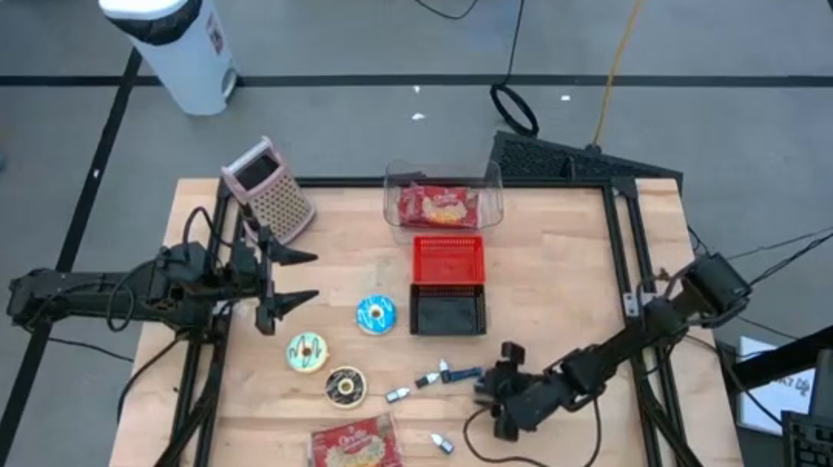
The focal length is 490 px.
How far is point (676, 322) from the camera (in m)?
0.67
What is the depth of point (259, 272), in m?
0.83
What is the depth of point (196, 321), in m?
0.91
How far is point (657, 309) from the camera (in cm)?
67.9
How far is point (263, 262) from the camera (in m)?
0.83
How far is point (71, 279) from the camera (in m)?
0.78
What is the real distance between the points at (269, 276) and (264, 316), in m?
0.08
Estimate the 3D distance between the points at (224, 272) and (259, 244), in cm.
7.2
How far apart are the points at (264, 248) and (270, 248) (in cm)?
1.3
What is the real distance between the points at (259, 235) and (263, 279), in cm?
7.8
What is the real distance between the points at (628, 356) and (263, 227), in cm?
61.5
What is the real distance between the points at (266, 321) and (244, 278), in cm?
7.4
